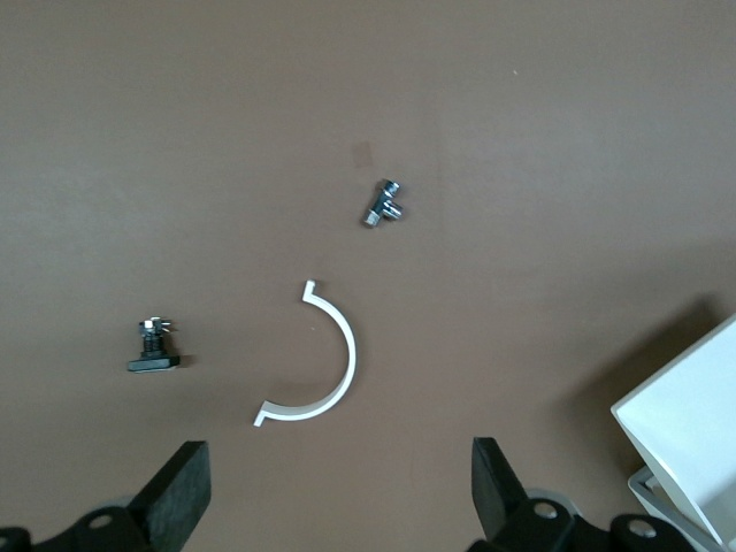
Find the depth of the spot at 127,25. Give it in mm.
516 millimeters.

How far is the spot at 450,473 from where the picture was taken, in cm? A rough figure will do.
59 centimeters.

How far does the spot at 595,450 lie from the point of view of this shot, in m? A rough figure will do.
0.60 meters.

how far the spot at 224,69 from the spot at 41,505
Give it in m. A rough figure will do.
0.59 meters.

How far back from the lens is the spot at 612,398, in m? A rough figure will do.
0.60 meters.

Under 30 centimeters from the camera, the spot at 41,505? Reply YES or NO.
NO.

